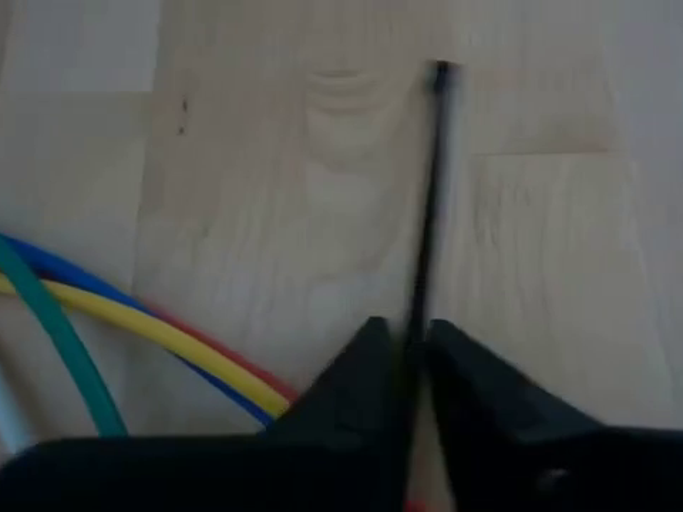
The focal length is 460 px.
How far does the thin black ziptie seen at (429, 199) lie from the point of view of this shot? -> Approximately 11.7cm
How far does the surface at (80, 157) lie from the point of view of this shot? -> Approximately 11.9cm
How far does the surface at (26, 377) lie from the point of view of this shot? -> Approximately 10.9cm
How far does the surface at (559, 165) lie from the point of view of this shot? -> Approximately 12.0cm
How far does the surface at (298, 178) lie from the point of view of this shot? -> Approximately 11.8cm
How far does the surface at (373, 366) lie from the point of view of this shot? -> Approximately 7.8cm
